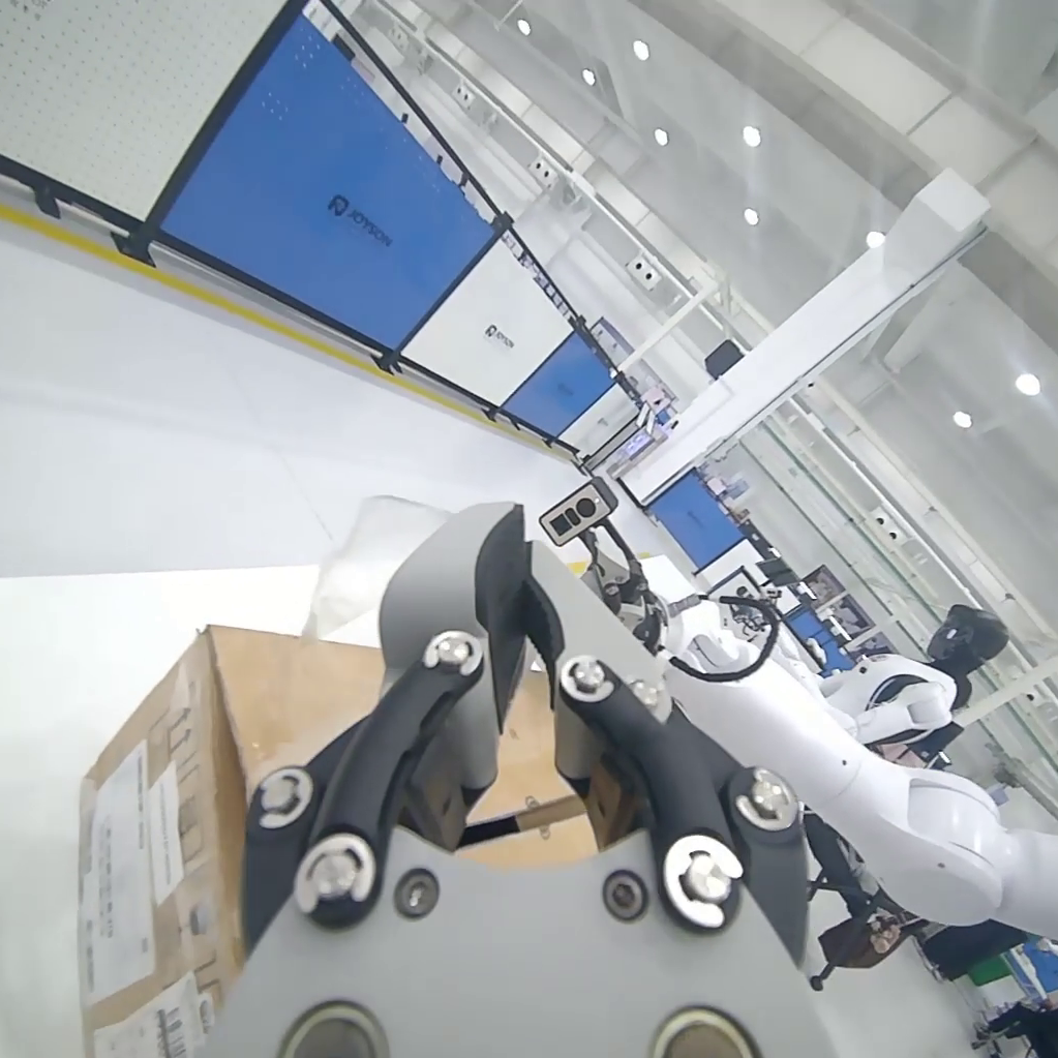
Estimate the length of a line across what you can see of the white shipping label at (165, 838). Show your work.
True span: about 4.7 cm
Endpoints: (161, 775), (169, 896)
Span in pixels = sqrt((169 - 161)^2 + (896 - 775)^2) = 121 px
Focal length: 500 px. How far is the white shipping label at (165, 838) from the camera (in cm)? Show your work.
Distance = focal length * true span / span in pixels = 500 * 4.7 / 121 = 19.4 cm
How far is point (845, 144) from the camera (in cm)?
592.0
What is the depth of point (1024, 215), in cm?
507.4
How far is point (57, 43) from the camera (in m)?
1.26
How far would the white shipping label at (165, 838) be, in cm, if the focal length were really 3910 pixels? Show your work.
Distance = focal length * true span / span in pixels = 3910 * 4.7 / 121 = 151.9 cm
